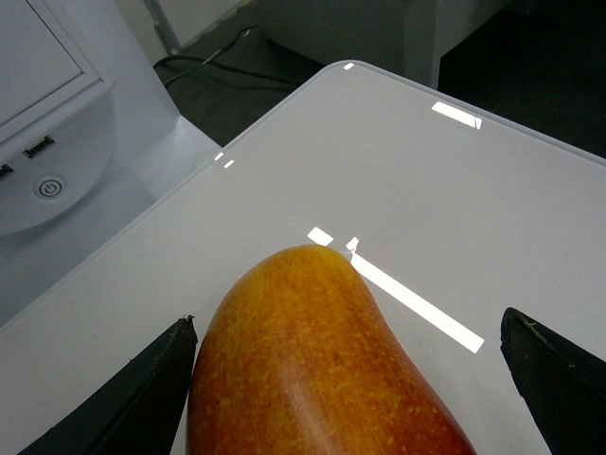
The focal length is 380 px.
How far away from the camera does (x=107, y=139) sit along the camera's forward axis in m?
0.245

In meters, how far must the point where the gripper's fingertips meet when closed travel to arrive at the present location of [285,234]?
0.102

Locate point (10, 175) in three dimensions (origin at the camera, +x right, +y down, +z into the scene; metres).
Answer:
(-0.165, -0.032, 0.205)

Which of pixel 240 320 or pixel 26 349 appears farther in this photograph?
pixel 26 349

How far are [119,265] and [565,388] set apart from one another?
0.200 m

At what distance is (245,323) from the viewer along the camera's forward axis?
89 millimetres

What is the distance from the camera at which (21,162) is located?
20.1cm

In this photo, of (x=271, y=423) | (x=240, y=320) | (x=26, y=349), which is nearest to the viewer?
(x=271, y=423)

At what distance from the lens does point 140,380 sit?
2.91 inches

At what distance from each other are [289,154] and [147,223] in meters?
0.089

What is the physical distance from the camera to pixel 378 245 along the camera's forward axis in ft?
0.613

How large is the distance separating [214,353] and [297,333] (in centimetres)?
2.3

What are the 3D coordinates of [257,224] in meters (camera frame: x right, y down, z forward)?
(-0.030, -0.006, 0.203)

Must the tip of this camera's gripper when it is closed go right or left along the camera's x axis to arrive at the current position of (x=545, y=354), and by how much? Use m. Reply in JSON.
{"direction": "right", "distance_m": 0.041}

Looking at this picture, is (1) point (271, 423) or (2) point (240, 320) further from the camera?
(2) point (240, 320)

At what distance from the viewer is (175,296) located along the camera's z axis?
0.621 feet

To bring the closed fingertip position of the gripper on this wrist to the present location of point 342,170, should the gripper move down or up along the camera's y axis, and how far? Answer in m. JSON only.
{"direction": "up", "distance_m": 0.059}

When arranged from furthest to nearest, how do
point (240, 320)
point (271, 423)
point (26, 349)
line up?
point (26, 349), point (240, 320), point (271, 423)

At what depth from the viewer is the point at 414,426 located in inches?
2.86

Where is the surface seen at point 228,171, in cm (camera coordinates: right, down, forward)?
(-4.9, -3.7, 21.9)

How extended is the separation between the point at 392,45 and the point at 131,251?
23.3cm

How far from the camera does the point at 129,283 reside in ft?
0.645

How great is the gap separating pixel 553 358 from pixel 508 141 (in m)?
0.156

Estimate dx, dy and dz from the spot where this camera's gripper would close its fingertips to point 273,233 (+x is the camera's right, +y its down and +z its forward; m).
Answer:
(-0.029, -0.023, 0.098)

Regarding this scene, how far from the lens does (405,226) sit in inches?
7.48

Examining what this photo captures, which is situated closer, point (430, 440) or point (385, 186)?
point (430, 440)
